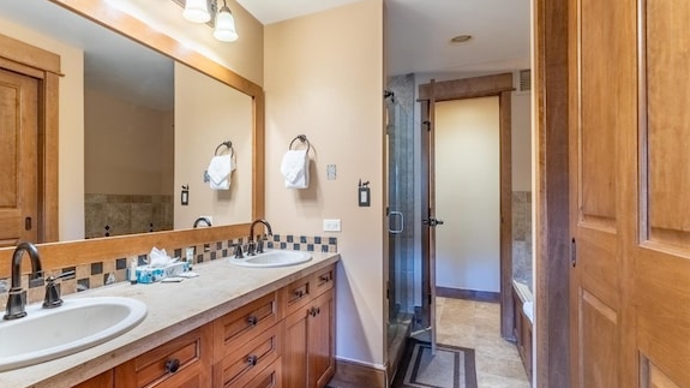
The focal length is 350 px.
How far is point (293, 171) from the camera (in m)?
2.32
